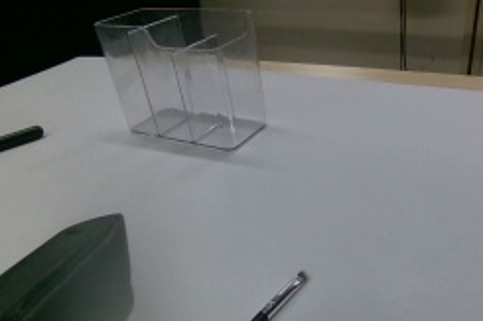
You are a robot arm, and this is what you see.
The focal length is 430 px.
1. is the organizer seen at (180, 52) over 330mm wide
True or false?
False
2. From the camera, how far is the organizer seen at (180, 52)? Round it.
33cm
